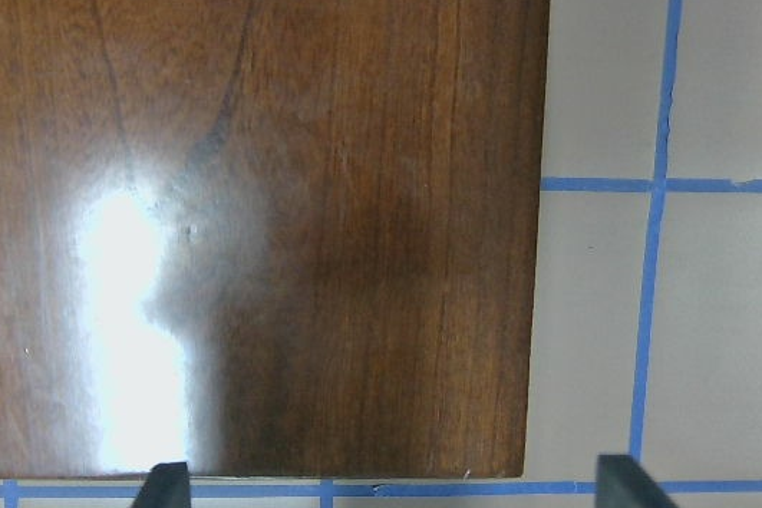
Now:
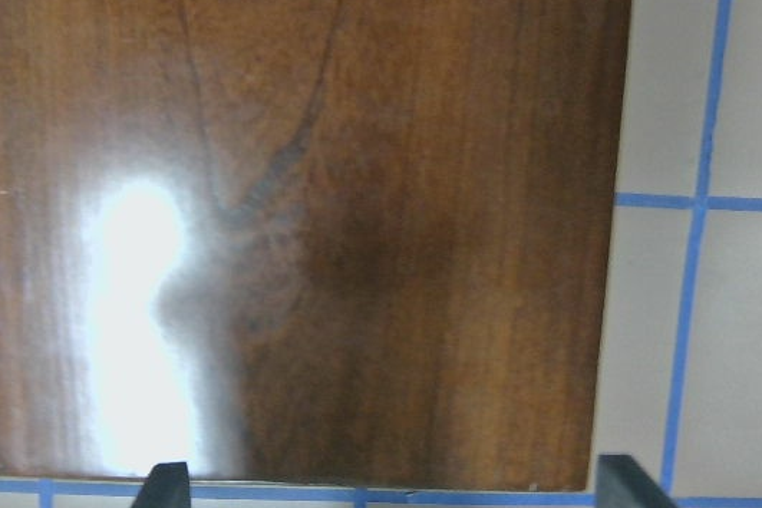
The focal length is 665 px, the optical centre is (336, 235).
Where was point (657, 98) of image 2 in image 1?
[612, 82]
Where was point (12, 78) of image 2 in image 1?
out of view
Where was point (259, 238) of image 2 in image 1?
[180, 231]
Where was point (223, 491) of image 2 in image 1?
hidden
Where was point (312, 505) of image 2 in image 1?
[279, 501]
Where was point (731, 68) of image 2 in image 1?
[685, 50]
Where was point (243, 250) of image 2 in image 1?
[166, 244]
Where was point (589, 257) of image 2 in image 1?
[515, 241]
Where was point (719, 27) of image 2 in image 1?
[672, 9]
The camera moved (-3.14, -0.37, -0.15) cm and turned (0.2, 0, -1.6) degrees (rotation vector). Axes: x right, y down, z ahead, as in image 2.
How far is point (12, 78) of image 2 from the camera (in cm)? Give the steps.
In image 1: out of view, so can't triangulate
Depth by eye ≈ 26.1 cm
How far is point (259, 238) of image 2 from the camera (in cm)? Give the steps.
In image 1: (180, 231)
Lens distortion: small
Corrected for the turn = (180, 231) rotated by (-0.2, 0, 1.6) degrees = (180, 229)
Disparity in x = 180 − 259 = -79 px
Pixels from centre = 180 − 336 = -156 px
Depth = (focal length × move right − pixels from centre × move ahead) ÷ disparity = (665 × (-3.14) − (-156) × (-0.15)) ÷ (-79) = (-2088.1 − 23.4) ÷ (-79) = -2111.5 ÷ (-79) = 26.7 cm
